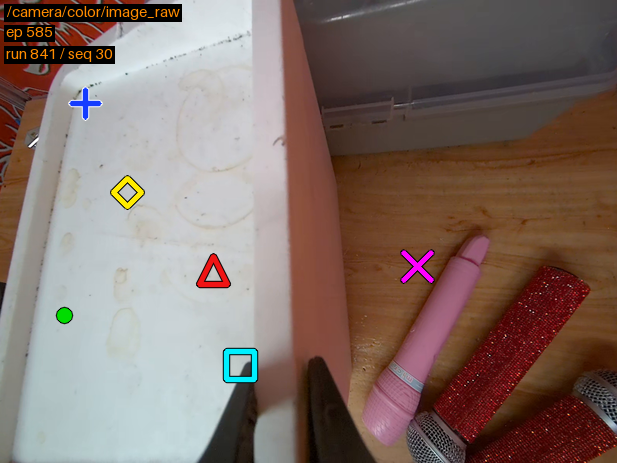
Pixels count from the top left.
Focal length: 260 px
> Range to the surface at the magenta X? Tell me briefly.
About 33.8 centimeters from the camera.
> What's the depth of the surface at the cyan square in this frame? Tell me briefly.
Around 11.2 centimeters.
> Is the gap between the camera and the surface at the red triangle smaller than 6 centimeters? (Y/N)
N.
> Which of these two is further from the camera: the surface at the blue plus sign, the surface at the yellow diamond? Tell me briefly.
The surface at the blue plus sign is the more distant one.
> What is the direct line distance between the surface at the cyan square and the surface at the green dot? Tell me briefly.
That's roughly 11.4 centimeters.
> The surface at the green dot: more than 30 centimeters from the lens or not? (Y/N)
N.
